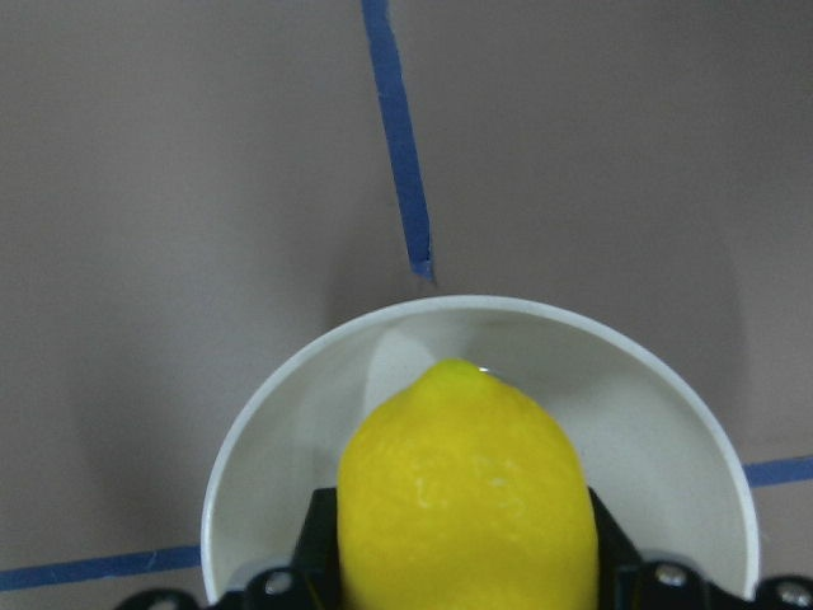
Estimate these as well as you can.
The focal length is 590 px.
Query: Check: the bowl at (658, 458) lies to the left of the end effector? True or false?
Result: false
Query: How far is the bowl in front of your fingers, counting only the direction they point in cm? Reply in plain English.
Result: Around 3.4 cm to go.
Query: Based on the wrist camera, what up or down move of the end effector aligns it with the bowl in cm? Reply in plain English.
Result: I'd say 0.4 cm up.
